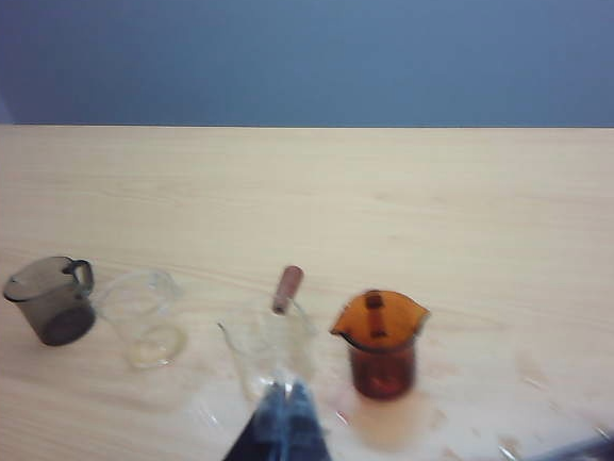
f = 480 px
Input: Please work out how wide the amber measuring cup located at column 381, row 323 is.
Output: Something like 5.9 cm.
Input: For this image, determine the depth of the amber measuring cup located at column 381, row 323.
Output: Roughly 36.7 cm.
